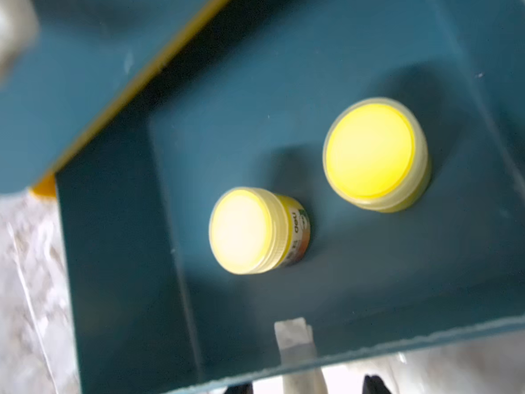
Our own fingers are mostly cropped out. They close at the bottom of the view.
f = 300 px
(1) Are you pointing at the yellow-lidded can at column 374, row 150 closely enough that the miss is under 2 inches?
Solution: Nope.
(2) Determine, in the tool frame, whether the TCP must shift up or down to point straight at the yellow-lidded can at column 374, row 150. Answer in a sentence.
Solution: In the gripper's frame, the vertical direction toward the yellow-lidded can at column 374, row 150 is up.
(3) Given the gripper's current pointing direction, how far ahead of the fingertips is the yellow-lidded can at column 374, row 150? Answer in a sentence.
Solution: To be level with the yellow-lidded can at column 374, row 150, the gripper must still advance 3.5 centimeters.
